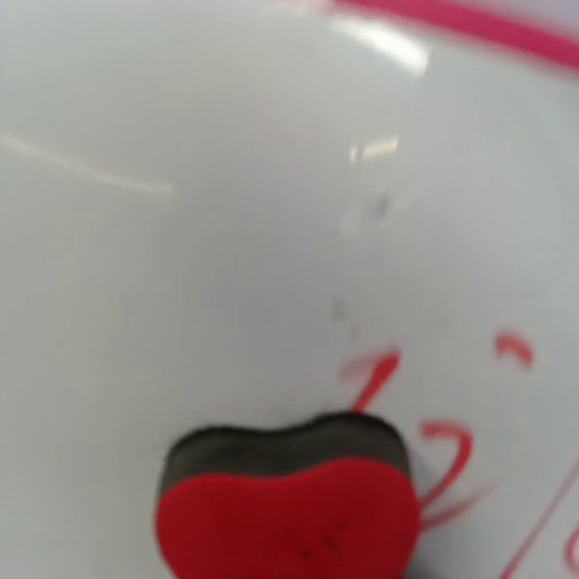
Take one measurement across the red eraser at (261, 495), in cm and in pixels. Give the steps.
Real size ≈ 3.6 cm
Opposite edges: (158, 495), (415, 495)
Apparent size = 415 − 158 = 257 px
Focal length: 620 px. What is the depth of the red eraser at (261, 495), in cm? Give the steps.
Distance from the camera = focal length × real size ÷ apparent size = 620 × 3.6 ÷ 257 = 8.7 cm
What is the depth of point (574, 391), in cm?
9.6
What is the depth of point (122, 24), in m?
0.079
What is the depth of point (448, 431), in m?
0.097
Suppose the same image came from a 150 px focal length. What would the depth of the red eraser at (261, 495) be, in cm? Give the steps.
Distance from the camera = focal length × real size ÷ apparent size = 150 × 3.6 ÷ 257 = 2.1 cm
